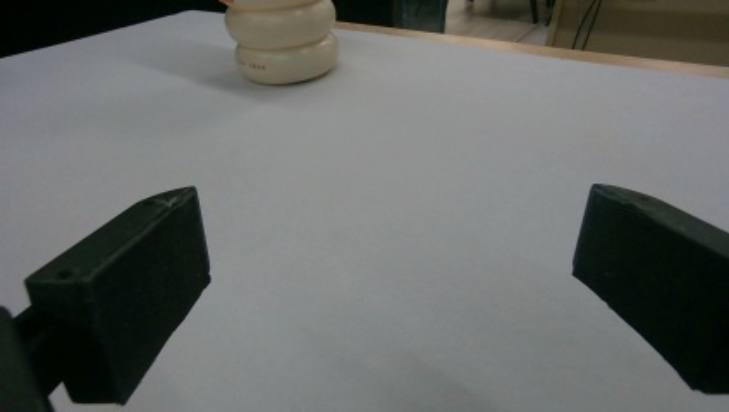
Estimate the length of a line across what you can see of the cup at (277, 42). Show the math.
True size ≈ 9.2 cm
Edges: (236, 42), (336, 42)
Size in pixels = 336 - 236 = 100 px
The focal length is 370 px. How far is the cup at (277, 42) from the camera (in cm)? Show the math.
Distance = focal length × true size / size in pixels = 370 × 9.2 / 100 = 34.0 cm
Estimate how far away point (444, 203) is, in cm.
20.8
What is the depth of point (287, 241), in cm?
19.2
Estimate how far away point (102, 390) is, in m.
0.06
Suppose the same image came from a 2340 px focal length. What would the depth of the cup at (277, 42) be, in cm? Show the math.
Distance = focal length × true size / size in pixels = 2340 × 9.2 / 100 = 215.3 cm
